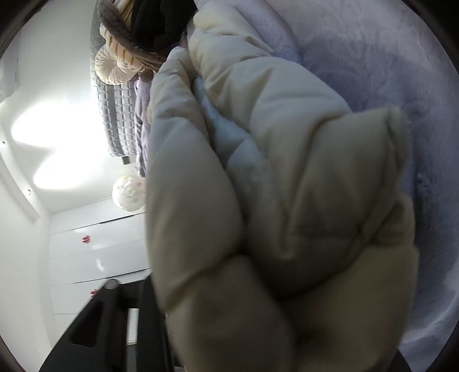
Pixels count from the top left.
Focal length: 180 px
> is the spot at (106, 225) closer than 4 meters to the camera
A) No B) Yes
B
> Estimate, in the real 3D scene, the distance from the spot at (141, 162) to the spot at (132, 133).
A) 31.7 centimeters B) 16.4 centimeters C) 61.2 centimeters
A
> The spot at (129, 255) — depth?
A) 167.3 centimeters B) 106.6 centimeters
A
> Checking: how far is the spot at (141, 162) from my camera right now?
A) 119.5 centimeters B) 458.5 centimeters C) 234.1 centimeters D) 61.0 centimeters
A
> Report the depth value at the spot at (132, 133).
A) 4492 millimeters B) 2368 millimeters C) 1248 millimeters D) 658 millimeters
C
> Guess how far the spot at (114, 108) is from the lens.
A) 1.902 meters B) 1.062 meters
B
